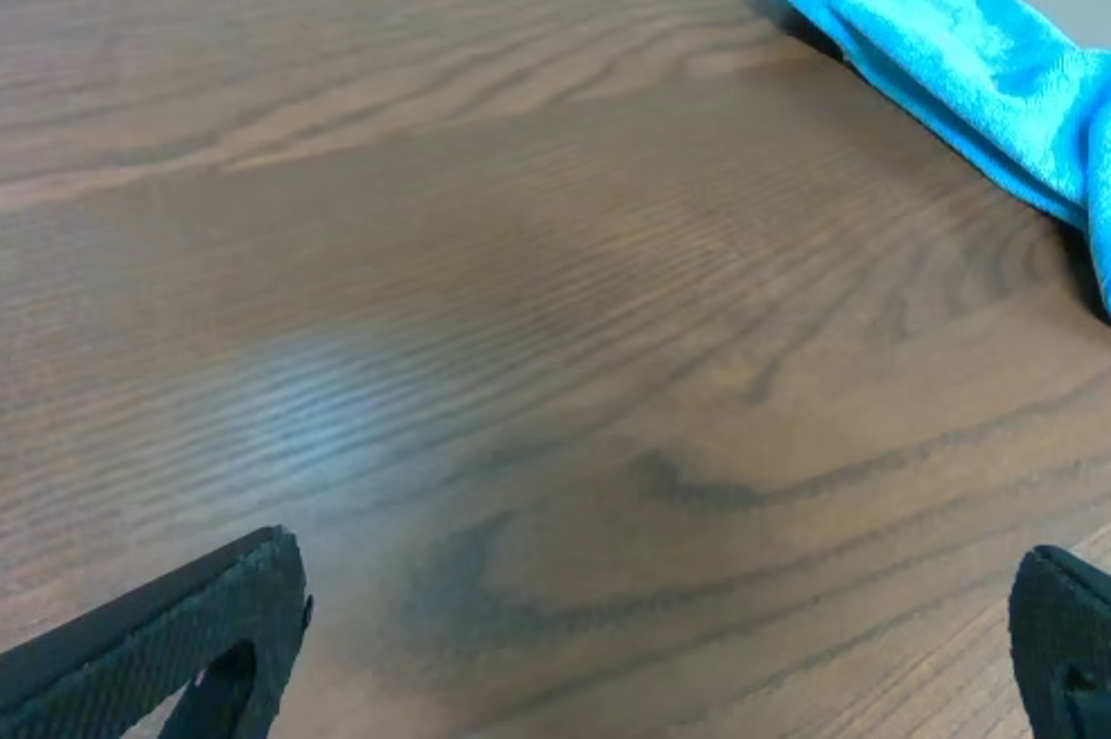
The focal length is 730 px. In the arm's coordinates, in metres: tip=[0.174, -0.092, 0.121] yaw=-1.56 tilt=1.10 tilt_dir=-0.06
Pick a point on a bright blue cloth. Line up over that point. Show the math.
Bright blue cloth: at (999, 95)
Where the gripper would land: below the picture
Offset right in the picture ≈ 0.185 m
Offset up in the picture ≈ 0.287 m
Picture right, in the arm's axes = (cos(yaw), sin(yaw)) = (cos(-1.56), sin(-1.56)) = (0.011, -1.000)
Picture up, in the arm's axes = (-sin(yaw), cos(yaw)) = (1.000, 0.011)
Move = offset right · picture right + offset up · picture up = 0.185 · (0.011, -1.000) + 0.287 · (1.000, 0.011) = (0.289, -0.182) m
Goal = tip + move = (0.174, -0.092) + (0.289, -0.182) = (0.463, -0.274) m
Distance to move = √(0.289² + (-0.182)²) = 0.342 m
Lined up before moving (within 0.02 m)? 0.342 ≥ 0.02, so no
